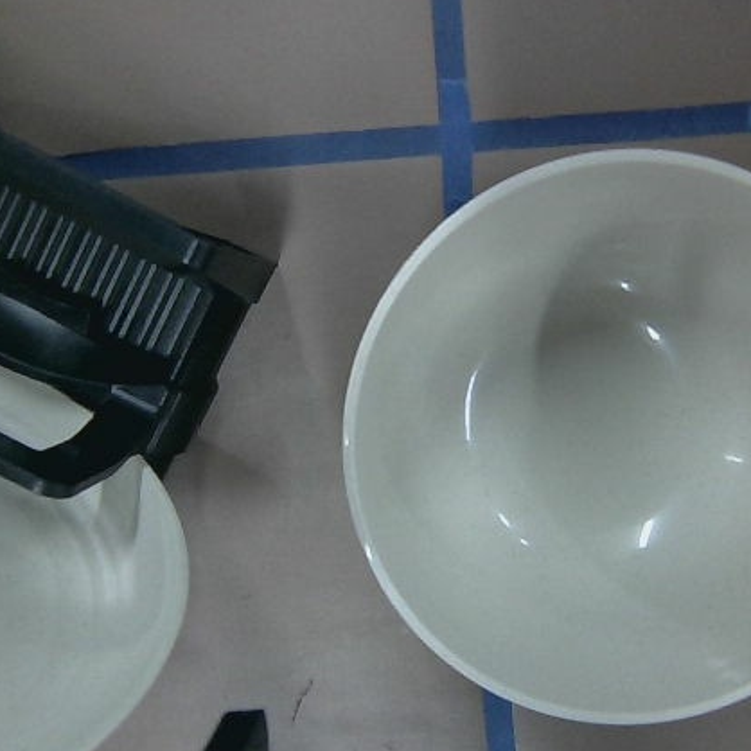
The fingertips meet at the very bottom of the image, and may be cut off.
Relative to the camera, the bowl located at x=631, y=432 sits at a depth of 28.8 cm.
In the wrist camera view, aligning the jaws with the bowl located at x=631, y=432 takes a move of 4.8 cm to the right and 4.0 cm up.
